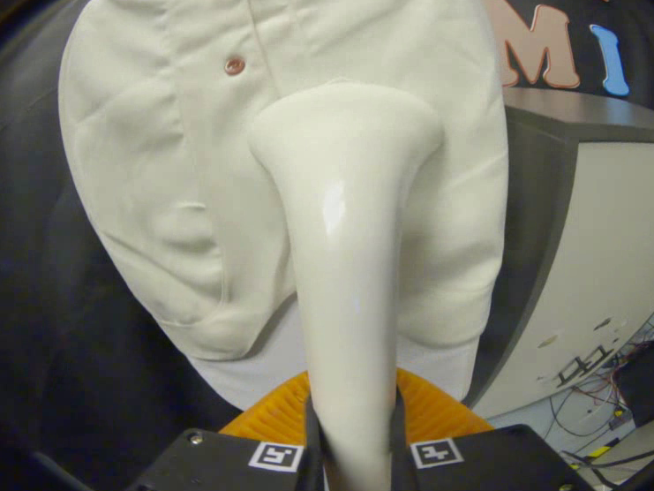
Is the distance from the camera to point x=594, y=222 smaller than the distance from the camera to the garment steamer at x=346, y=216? no
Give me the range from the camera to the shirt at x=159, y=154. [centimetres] 17.8 cm
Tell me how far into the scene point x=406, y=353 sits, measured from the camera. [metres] 0.243 m
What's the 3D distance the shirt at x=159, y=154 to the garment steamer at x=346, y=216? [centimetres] 16.6 cm
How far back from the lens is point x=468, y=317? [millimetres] 216 mm
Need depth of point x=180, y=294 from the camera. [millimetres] 237 mm
